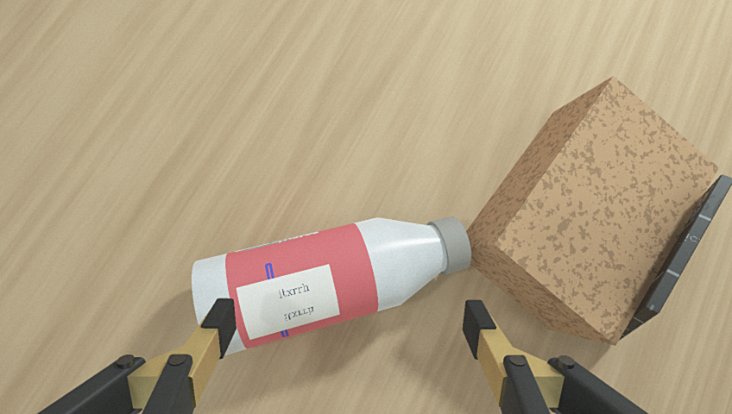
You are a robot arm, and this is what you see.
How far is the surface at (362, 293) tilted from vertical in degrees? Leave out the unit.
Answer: 62
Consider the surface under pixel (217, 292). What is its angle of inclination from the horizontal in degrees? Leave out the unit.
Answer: 15
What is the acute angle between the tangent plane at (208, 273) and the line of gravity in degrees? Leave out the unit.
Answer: 49
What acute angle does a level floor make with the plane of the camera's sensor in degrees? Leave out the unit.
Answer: 13
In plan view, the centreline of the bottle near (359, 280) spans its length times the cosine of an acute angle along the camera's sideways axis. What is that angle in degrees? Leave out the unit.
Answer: 14
